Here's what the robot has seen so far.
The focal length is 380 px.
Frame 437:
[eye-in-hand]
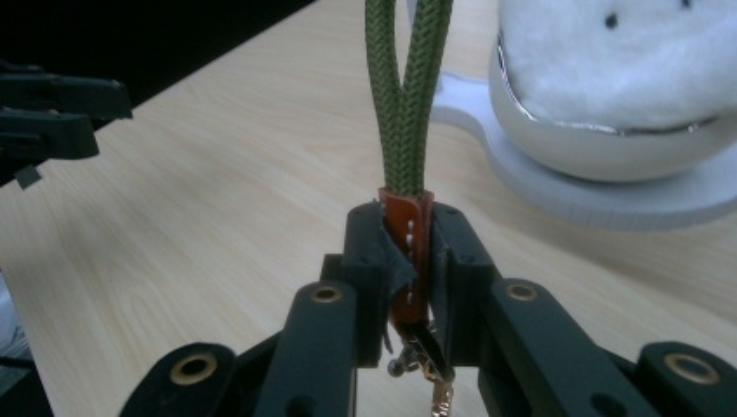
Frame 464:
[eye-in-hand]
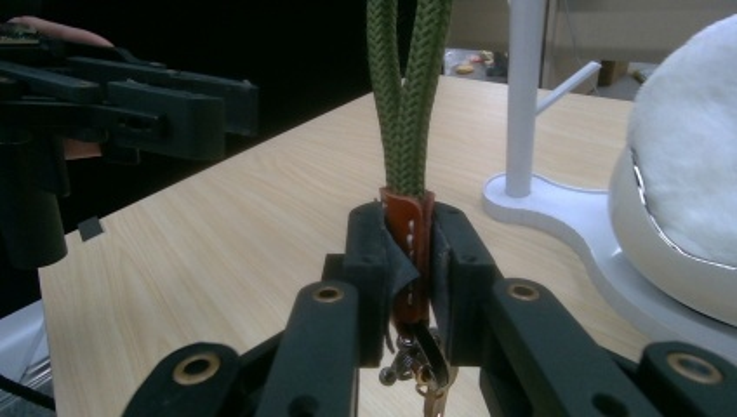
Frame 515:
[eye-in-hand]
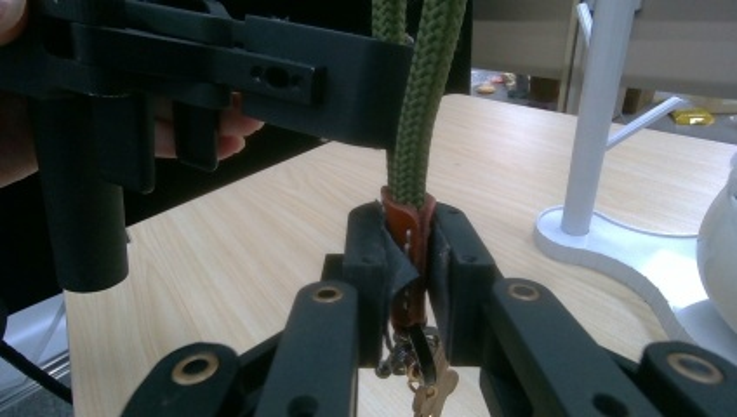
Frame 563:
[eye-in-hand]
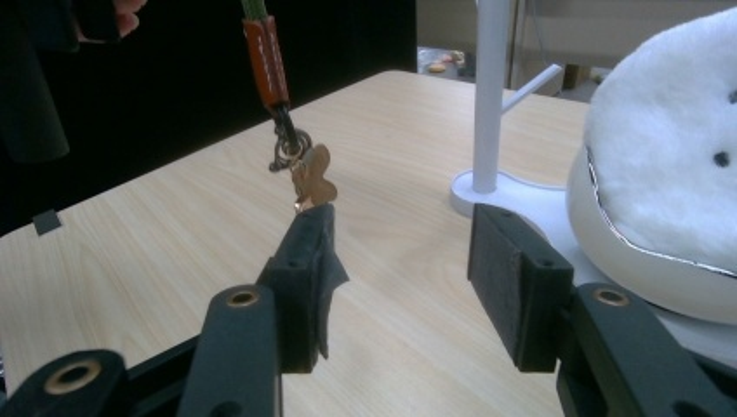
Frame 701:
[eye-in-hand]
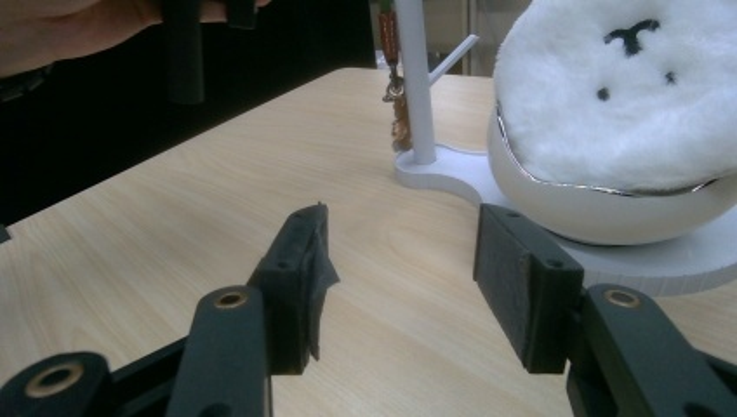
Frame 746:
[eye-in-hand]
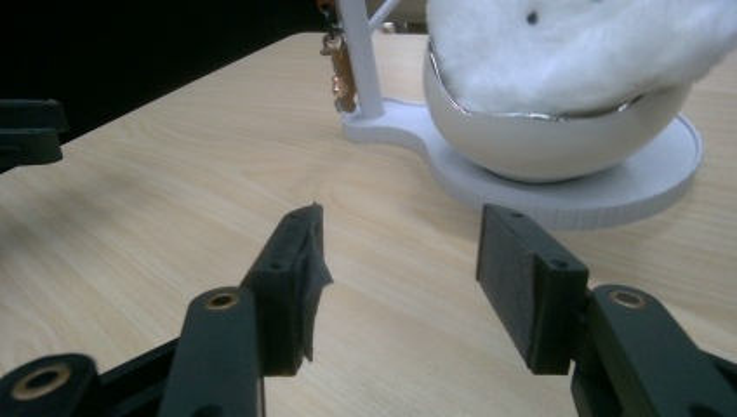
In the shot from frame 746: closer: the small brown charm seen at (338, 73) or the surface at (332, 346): The surface at (332, 346)
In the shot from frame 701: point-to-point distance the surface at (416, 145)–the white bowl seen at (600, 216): 6.8 inches
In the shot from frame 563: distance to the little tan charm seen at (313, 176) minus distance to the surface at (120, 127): -26.6 inches
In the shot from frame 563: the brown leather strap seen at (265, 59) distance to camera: 6.1 inches
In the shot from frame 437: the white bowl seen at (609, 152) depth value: 7.0 inches
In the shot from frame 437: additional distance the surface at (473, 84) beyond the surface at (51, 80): 3.7 inches
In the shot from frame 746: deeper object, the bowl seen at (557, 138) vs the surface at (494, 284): The bowl seen at (557, 138)
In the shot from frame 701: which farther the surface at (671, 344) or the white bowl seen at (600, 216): The white bowl seen at (600, 216)
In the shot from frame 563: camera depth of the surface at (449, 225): 12.4 inches
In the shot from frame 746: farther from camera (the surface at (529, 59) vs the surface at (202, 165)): The surface at (202, 165)
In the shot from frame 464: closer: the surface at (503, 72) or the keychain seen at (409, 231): The keychain seen at (409, 231)
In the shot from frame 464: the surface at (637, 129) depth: 7.7 inches
